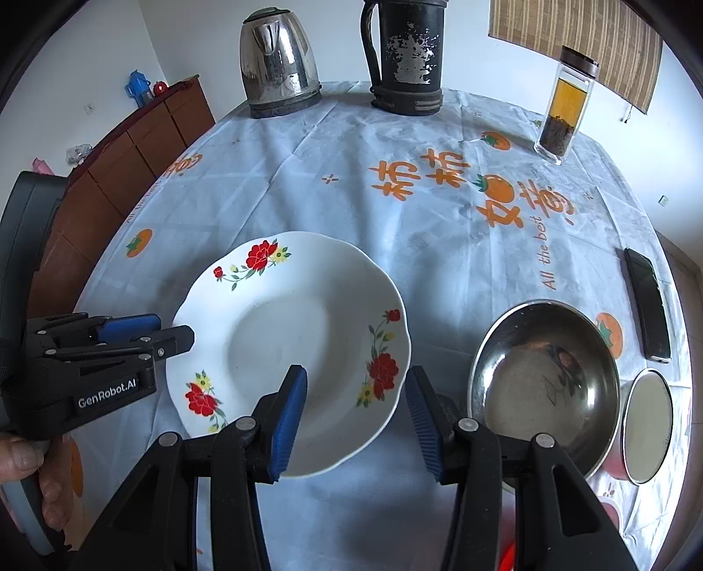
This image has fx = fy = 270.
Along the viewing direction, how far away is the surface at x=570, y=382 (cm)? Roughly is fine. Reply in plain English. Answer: From the lens, the surface at x=570, y=382 is about 14 cm away.
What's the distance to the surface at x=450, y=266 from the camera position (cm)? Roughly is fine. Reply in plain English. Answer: From where the picture was taken, the surface at x=450, y=266 is about 24 cm away.
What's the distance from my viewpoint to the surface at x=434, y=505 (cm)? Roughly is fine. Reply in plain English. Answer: The depth of the surface at x=434, y=505 is 15 cm.
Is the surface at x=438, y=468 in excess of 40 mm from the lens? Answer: yes
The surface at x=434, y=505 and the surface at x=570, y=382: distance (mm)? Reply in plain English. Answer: A string stretched from the surface at x=434, y=505 to the surface at x=570, y=382 would measure 134 mm.
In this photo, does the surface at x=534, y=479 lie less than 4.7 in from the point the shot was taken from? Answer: yes
